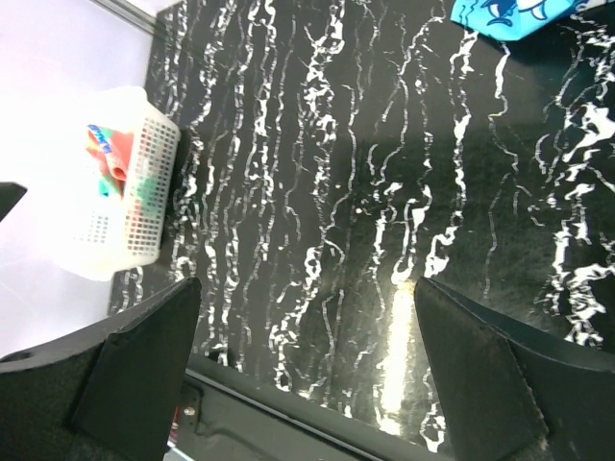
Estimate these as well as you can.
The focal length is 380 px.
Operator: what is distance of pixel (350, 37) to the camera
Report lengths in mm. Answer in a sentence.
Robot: Its depth is about 533 millimetres.
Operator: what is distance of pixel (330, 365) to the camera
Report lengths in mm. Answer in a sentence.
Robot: Its depth is about 486 millimetres.
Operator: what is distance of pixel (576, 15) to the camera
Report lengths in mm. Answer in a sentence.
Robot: Its depth is about 372 millimetres.
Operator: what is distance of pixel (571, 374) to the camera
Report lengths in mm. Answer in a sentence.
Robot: Its depth is about 59 millimetres.
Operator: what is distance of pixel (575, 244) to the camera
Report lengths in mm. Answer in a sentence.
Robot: Its depth is about 349 millimetres.
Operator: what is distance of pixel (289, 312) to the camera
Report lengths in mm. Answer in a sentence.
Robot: Its depth is about 534 millimetres.
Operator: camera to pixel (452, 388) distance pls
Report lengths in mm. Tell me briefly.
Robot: Looks like 110 millimetres.
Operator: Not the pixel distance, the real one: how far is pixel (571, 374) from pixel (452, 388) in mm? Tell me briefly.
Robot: Close to 56 millimetres.
